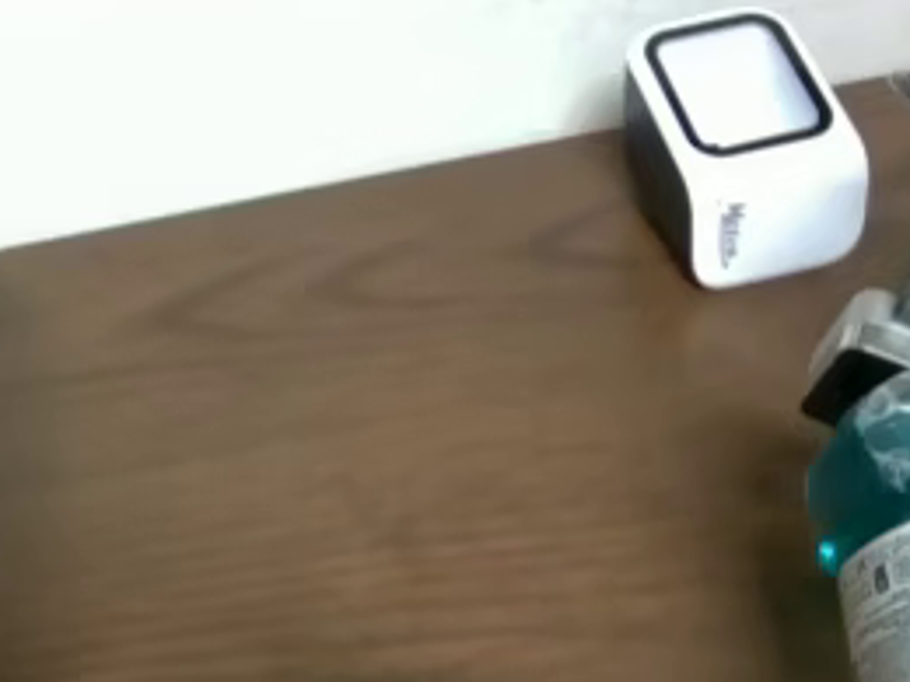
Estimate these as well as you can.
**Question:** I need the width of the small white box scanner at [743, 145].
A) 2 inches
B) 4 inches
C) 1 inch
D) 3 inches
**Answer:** B

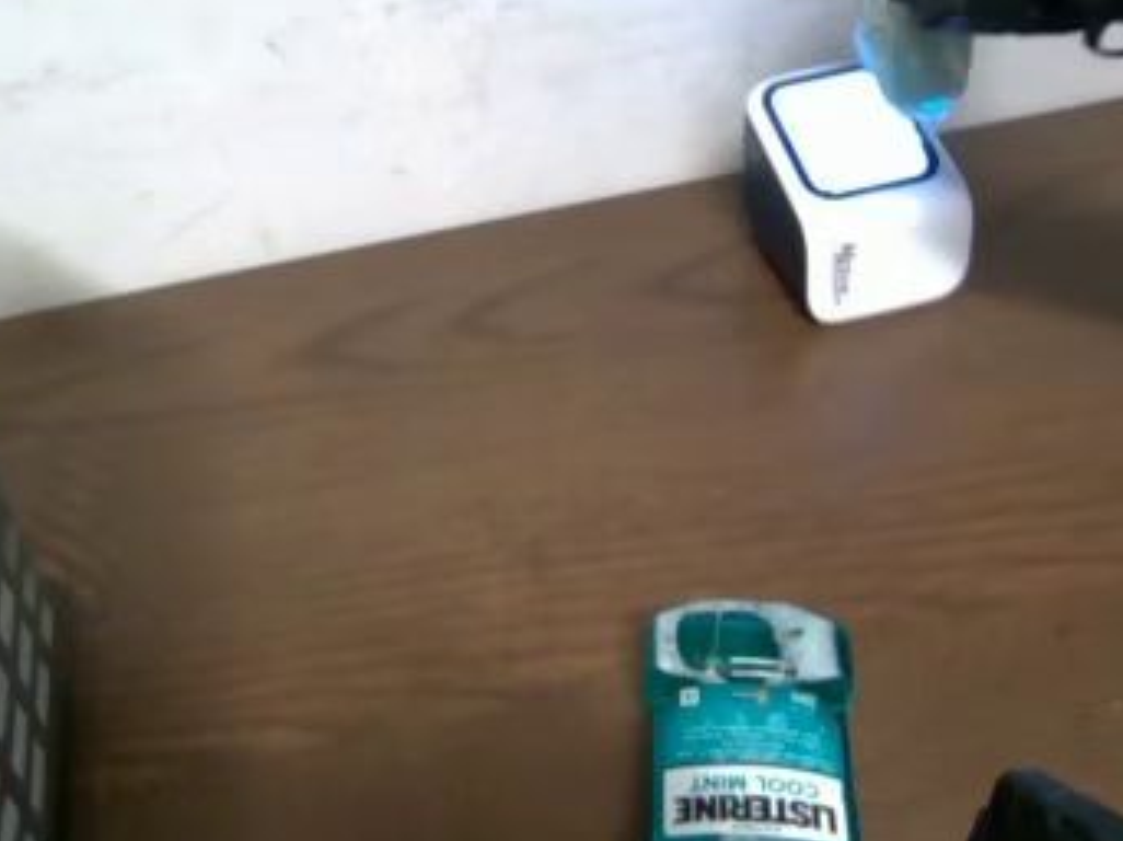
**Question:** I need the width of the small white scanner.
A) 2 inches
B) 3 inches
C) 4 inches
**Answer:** C

